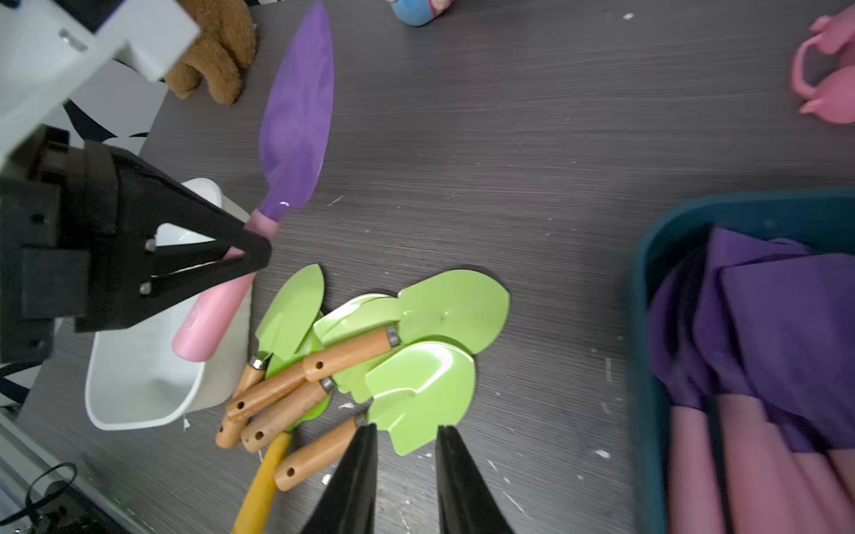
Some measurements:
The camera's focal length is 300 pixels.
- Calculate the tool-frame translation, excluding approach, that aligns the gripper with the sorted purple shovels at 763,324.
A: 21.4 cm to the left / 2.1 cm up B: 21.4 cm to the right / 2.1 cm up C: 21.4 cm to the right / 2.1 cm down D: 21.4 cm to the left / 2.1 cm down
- C: 21.4 cm to the right / 2.1 cm down
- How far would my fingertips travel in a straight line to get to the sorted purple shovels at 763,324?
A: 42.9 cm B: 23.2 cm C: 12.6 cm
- B: 23.2 cm
